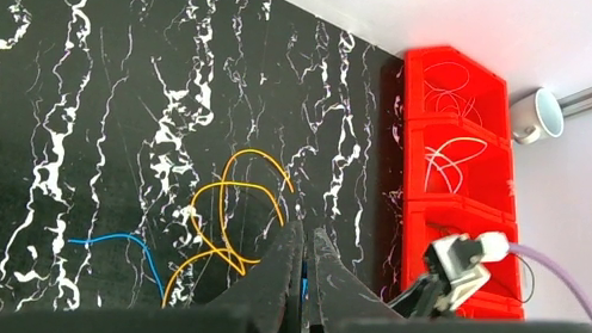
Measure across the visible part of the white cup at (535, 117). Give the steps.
Real span ≈ 7.7 cm
Opposite edges: (530, 94), (541, 138)
Span in pixels = √((541 − 530)² + (138 − 94)²) = 45 px
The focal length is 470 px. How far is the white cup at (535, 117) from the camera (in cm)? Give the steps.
Depth = focal length × real span / span in pixels = 470 × 7.7 / 45 = 80.4 cm
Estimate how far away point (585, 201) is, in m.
0.771
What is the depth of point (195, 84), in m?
0.517
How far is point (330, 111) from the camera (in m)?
0.626
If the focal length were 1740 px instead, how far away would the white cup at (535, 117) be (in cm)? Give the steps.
Depth = focal length × real span / span in pixels = 1740 × 7.7 / 45 = 297.7 cm
